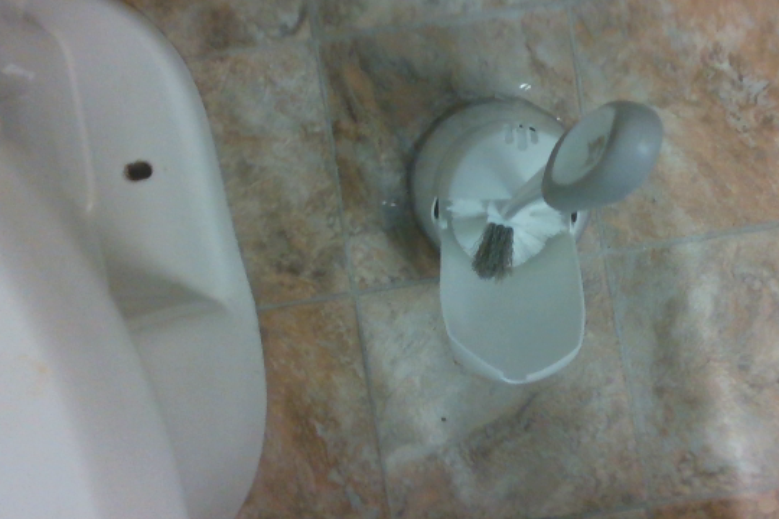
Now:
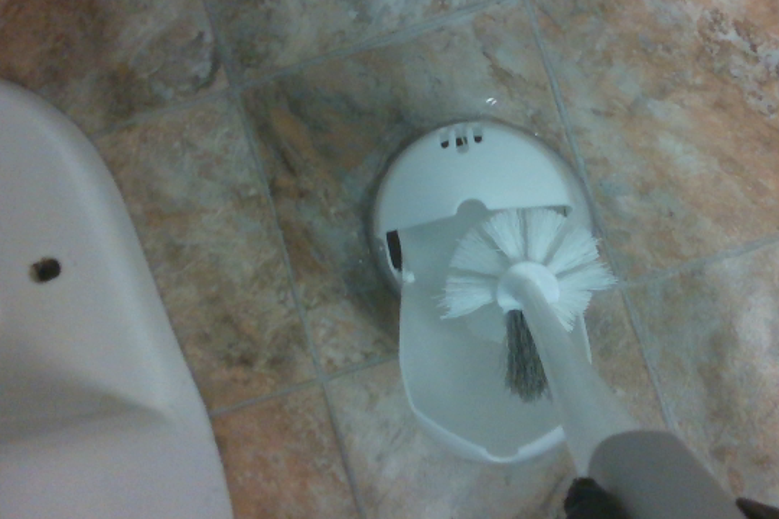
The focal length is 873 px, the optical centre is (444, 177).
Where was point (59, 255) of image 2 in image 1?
[152, 161]
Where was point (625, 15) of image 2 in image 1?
[646, 35]
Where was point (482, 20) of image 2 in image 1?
[529, 19]
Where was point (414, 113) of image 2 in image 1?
[462, 85]
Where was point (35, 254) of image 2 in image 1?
[131, 156]
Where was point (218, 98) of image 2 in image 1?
[300, 46]
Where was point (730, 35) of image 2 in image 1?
[724, 64]
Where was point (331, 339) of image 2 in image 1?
[365, 262]
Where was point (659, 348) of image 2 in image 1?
[625, 302]
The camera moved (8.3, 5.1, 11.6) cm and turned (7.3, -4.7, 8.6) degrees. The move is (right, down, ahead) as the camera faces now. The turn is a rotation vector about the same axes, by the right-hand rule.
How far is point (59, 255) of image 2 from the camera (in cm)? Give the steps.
Match in image 1: (152, 161)
Lens distortion: small
With the camera's turn undone = (152, 161) rotated by (-7.3, 4.7, -8.6) degrees = (236, 309)
Parallax in x = 236 - 59 = 177 px
Pixels from centre = 236 - 444 = -208 px
Depth = (focal length · move right - pixels from centre · move ahead) / parallax = (873 · 8.3 - (-208) · 11.6) / 177 = (7245.9 - (-2412.8)) / 177 = 9658.7 / 177 = 54.6 cm
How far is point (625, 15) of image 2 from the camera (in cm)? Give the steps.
Match in image 1: (646, 35)
Lens distortion: small
With the camera's turn undone = (646, 35) rotated by (-7.3, 4.7, -8.6) degrees = (704, 111)
Parallax in y = 111 - 15 = 96 px
Pixels from centre = 111 - 177 = -66 px
Depth = (focal length · move down - pixels from centre · move ahead) / parallax = (873 · 5.1 - (-66) · 11.6) / 96 = (4452.3 - (-765.6)) / 96 = 5217.9 / 96 = 54.4 cm
